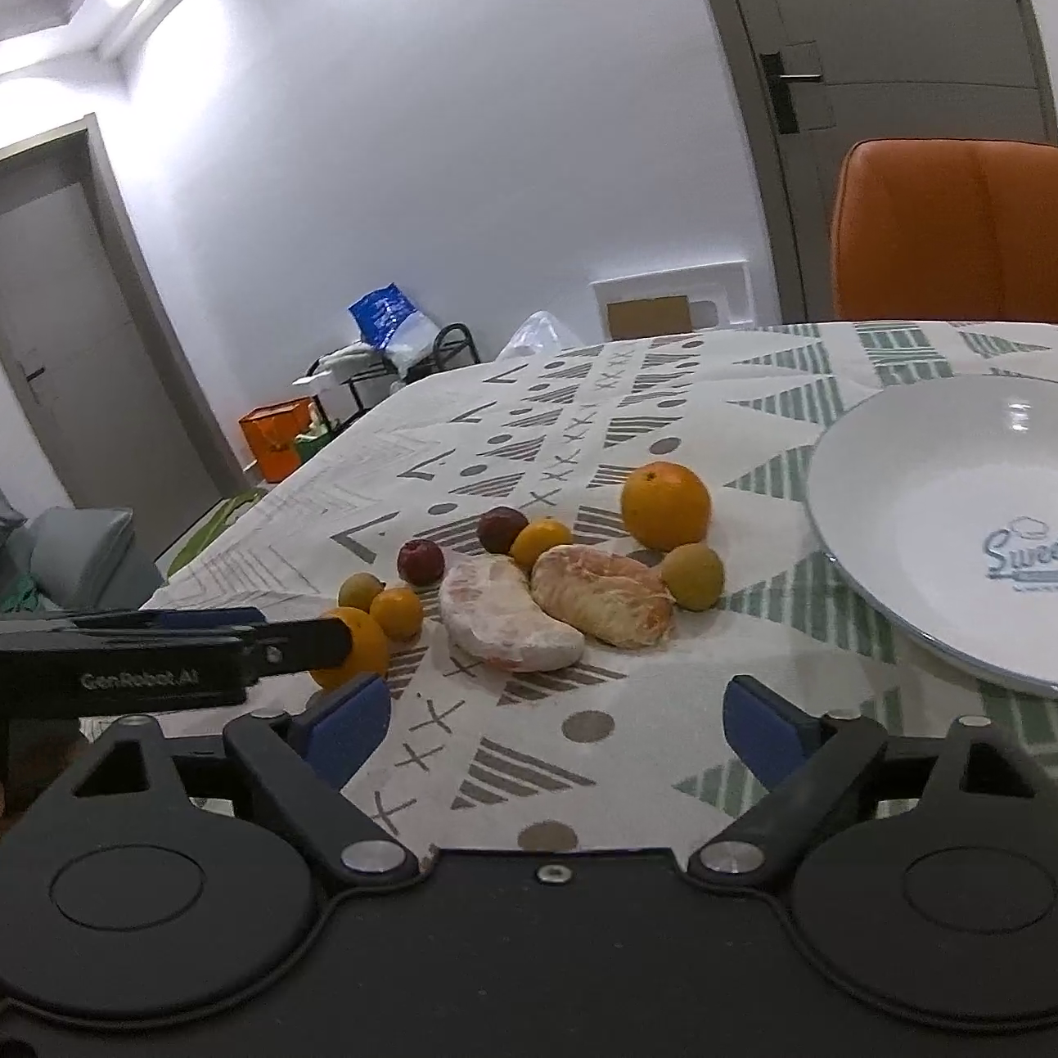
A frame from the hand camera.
Question: Wiping the photo from its left edge toward its right edge, which gets reached sooner, the red fruit located at x=420, y=560 or the green fruit located at x=693, y=568?
Answer: the red fruit

Question: If you faced the camera, which of your ears, right or left, would be nearer to the green fruit located at x=693, y=568?
Answer: left

